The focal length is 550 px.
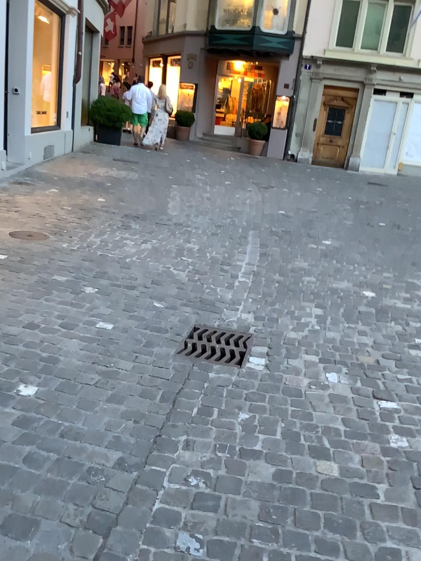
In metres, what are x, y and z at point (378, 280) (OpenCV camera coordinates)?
(1.42, 0.00, 4.67)

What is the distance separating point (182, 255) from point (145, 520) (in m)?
3.20

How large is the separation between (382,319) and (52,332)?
219 cm

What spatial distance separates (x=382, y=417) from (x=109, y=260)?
260cm

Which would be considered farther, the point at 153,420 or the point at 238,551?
the point at 153,420

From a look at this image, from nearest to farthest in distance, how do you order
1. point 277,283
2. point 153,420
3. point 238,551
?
point 238,551, point 153,420, point 277,283

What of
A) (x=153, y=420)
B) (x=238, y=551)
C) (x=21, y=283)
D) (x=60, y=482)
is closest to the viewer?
(x=238, y=551)

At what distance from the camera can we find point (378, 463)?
2159 millimetres

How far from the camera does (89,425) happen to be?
2.21 meters

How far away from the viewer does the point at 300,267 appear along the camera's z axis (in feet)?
15.8

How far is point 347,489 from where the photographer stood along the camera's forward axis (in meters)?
1.99

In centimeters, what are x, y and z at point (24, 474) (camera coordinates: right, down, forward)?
(-63, 66, 187)

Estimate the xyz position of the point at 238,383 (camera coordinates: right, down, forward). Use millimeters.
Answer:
(139, 510, 2719)

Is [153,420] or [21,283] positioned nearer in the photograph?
[153,420]

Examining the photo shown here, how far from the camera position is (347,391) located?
273cm

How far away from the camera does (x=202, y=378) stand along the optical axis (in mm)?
2731

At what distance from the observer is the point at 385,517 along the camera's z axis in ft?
6.11

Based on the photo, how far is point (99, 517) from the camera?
1738mm

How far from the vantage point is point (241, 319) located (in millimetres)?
3583

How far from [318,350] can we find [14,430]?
1777mm

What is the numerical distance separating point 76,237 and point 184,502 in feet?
11.3

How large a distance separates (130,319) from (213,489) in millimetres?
1559

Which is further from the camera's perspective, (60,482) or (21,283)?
(21,283)
